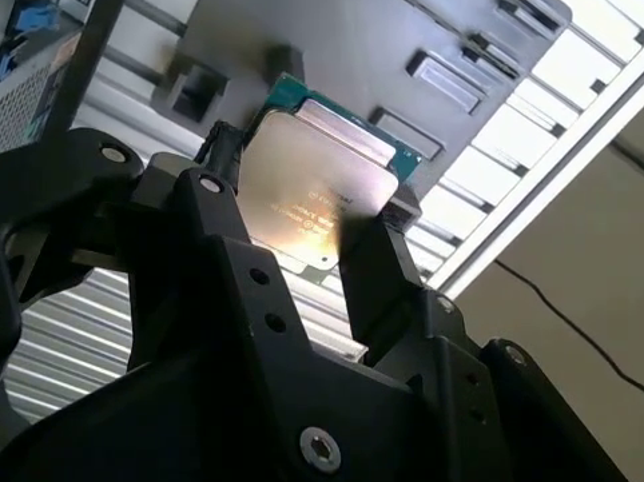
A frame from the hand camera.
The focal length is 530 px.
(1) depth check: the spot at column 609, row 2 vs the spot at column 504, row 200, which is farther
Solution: It would be the spot at column 504, row 200.
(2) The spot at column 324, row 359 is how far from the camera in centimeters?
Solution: 8.6 cm from the camera.
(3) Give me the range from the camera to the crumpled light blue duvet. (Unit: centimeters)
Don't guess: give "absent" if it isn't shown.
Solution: absent
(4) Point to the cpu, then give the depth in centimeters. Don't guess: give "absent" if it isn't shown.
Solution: column 319, row 192, 14.1 cm
